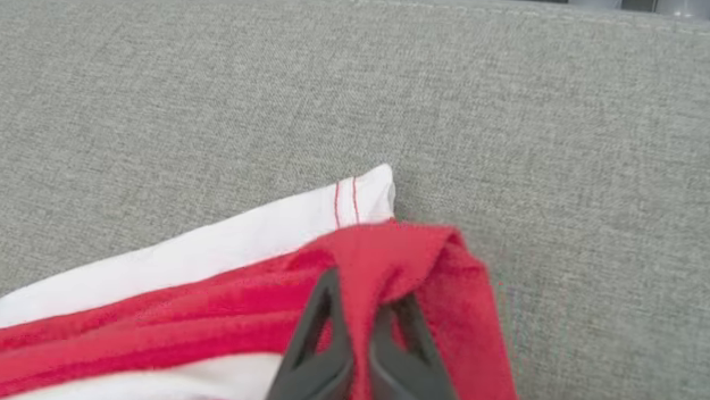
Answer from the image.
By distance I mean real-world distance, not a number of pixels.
Judging from the image, how far is pixel (102, 269) from pixel (497, 105)? Roughly is fine.
=> 130 millimetres
what depth is pixel (548, 218) at
Roughly is fine.
=> 146 millimetres
Say which is more distant from the camera: pixel (497, 105) or pixel (695, 226).
=> pixel (497, 105)
From the camera's viewpoint, is pixel (487, 171) closer in than pixel (148, 19)? Write 1 for yes and 0 for no.
=> 1
Depth of pixel (561, 21) from the viewer? Roughly is fine.
=> 174 millimetres
Estimate the true distance between pixel (548, 218) and pixel (148, 19). Roughly is fine.
=> 168 millimetres
